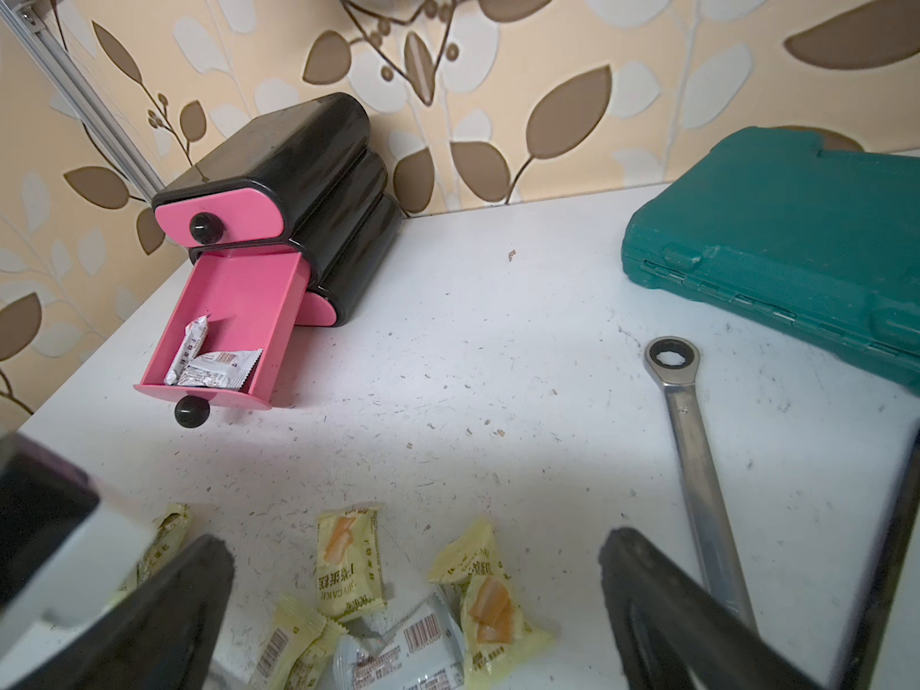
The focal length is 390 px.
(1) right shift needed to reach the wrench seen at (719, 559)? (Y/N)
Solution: Y.
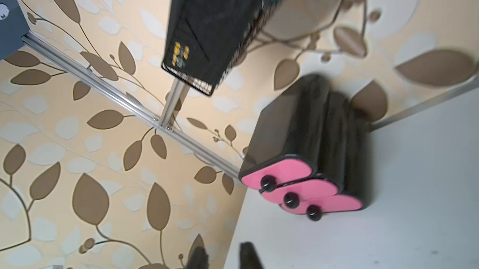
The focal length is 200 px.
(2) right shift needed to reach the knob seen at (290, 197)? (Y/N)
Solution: Y.
